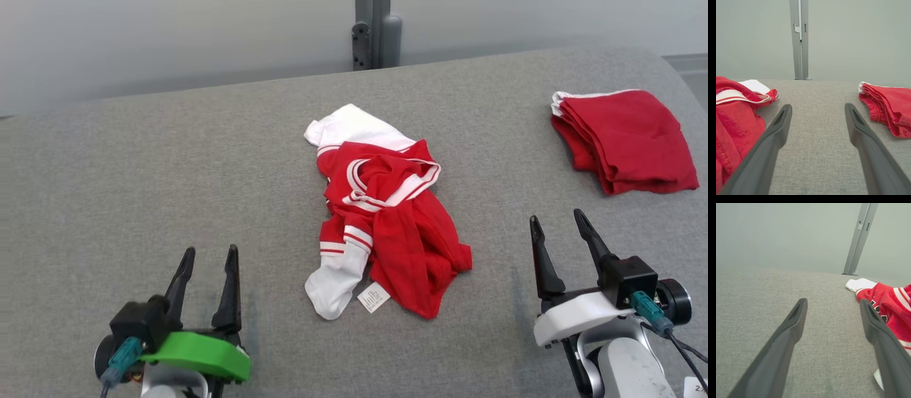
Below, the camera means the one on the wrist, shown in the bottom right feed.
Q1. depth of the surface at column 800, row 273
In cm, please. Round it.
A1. Its depth is about 39 centimeters.

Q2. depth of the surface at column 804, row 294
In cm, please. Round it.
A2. Somewhere near 30 centimeters.

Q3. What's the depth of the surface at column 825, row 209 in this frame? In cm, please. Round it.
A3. Approximately 54 centimeters.

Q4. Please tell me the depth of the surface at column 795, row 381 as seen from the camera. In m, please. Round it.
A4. About 0.17 meters.

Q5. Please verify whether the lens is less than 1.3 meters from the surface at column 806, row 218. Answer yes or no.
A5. yes

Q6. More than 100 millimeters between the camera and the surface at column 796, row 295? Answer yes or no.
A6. yes

